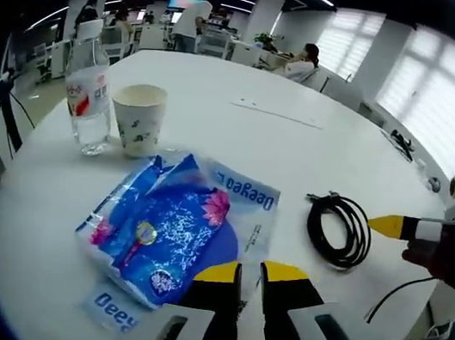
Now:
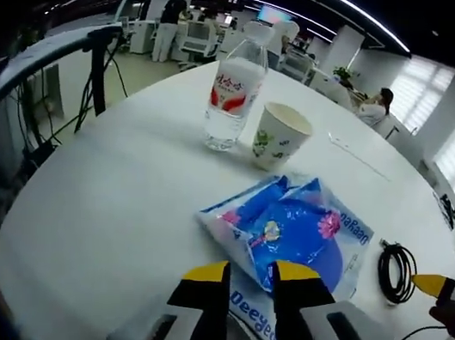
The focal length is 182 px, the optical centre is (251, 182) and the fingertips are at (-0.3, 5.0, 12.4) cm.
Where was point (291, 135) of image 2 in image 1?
[138, 113]
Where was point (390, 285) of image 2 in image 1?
[330, 247]
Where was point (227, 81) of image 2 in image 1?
[71, 90]
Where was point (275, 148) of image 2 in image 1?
[132, 132]
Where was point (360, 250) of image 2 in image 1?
[266, 217]
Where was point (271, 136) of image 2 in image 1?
[122, 122]
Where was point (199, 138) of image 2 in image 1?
[80, 149]
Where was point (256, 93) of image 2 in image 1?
[101, 86]
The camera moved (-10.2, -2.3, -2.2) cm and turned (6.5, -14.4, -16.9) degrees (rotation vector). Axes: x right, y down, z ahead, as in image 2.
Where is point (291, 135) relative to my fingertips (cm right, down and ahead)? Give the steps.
In image 1: (138, 113)
Lens distortion: too large to triangulate
Depth by eye ≈ 20.8 cm
Right of the camera ≈ 4.7 cm
Down from the camera ≈ -5.6 cm
Offset = (right, down, depth) − fingertips = (4.7, -5.6, 20.8) − (-0.3, 5.0, 12.4) = (5.0, -10.6, 8.4) cm
Between the fingers? no
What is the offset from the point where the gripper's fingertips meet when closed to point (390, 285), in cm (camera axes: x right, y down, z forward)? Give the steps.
In image 1: (330, 247)
Lens distortion: too large to triangulate
Depth by eye ≈ 18.5 cm
Right of the camera ≈ 21.5 cm
Down from the camera ≈ 16.0 cm
Offset = (right, down, depth) − fingertips = (21.5, 16.0, 18.5) − (-0.3, 5.0, 12.4) = (21.8, 11.0, 6.1) cm
Between the fingers? no
